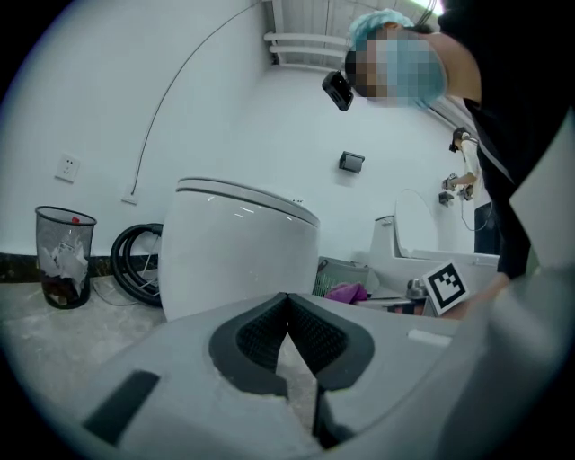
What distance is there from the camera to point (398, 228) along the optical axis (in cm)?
58.6

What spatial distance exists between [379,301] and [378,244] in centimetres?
61.3

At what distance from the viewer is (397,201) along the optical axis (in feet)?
2.094

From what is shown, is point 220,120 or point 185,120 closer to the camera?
point 185,120

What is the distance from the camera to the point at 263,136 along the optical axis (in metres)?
1.076

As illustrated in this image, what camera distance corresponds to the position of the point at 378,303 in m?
0.185

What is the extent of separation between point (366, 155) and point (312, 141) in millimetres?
486

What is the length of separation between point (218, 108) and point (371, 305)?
1435 mm

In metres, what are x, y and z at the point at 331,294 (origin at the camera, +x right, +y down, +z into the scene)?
(0.081, 0.125, 0.231)

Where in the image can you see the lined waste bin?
(58, 256)

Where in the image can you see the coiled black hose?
[136,265]

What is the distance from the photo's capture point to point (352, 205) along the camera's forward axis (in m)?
0.981

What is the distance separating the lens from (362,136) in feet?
3.344

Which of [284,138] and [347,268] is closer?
[347,268]

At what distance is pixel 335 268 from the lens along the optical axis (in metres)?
0.627

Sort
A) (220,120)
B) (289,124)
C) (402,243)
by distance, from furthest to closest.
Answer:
(289,124), (220,120), (402,243)

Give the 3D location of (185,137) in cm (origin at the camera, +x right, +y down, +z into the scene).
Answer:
(-65.3, -57.1, 64.5)

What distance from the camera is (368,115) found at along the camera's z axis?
3.408 ft

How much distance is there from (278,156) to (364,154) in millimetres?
739
